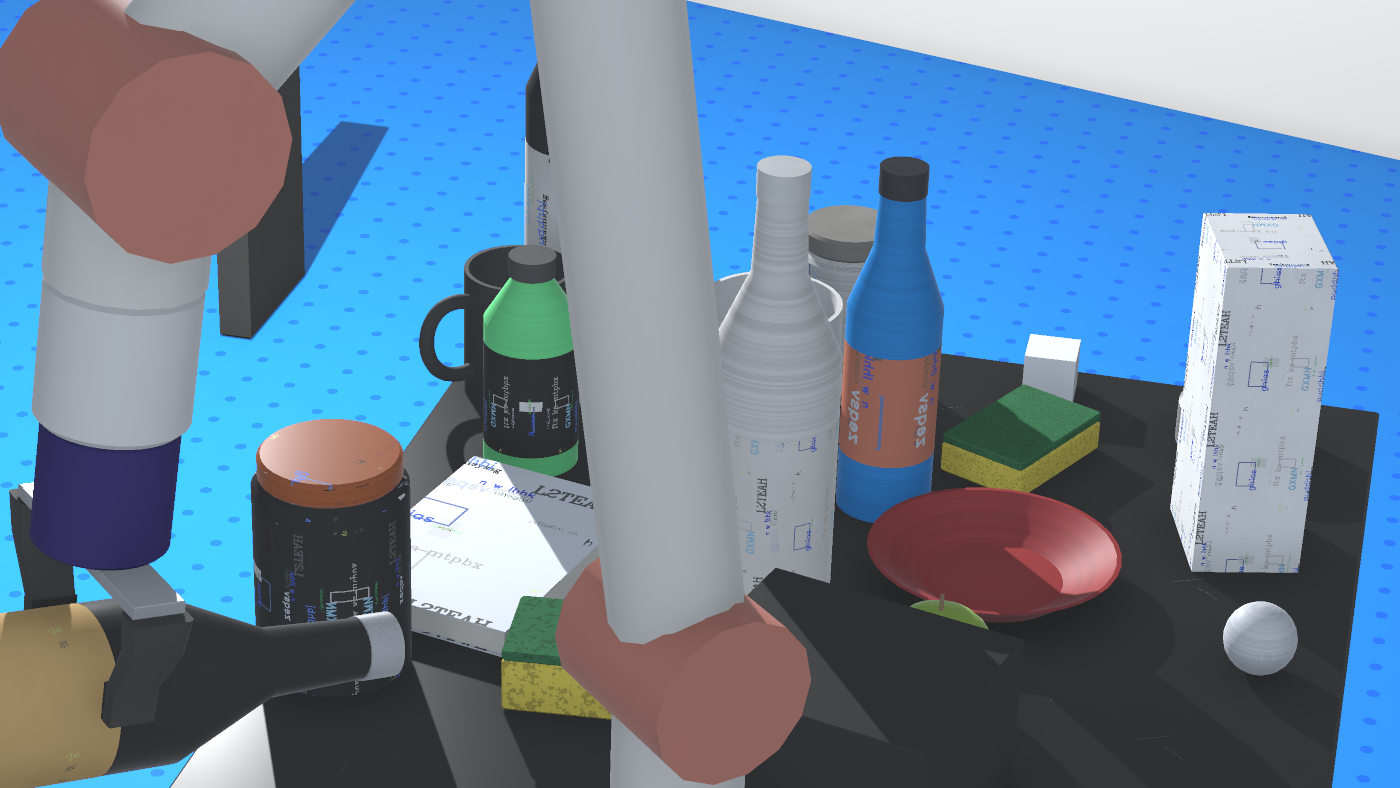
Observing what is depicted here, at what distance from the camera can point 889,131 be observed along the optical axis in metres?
4.490

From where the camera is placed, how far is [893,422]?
6.592ft

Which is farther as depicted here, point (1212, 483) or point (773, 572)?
point (1212, 483)

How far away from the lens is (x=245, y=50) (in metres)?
1.291

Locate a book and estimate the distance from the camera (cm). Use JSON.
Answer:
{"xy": [495, 549], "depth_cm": 196.3}

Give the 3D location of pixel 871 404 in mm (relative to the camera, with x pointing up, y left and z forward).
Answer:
(-6, -106, 2007)

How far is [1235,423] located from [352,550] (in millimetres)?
542

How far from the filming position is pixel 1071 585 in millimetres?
1969

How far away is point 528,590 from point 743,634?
1.280 feet

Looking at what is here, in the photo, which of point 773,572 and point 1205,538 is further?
point 1205,538

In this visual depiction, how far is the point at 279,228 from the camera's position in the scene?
389.7 centimetres

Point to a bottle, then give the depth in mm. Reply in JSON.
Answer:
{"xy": [530, 369], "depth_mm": 2044}

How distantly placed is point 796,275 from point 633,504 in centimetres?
31.3

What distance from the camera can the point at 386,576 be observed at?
181.6cm

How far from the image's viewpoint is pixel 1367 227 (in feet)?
13.951

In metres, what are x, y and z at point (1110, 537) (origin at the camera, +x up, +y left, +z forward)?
(-0.088, -0.251, 1.988)

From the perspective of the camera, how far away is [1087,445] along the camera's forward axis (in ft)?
6.974

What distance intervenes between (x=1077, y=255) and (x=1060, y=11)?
60.3 centimetres

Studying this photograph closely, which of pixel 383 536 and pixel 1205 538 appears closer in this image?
pixel 383 536
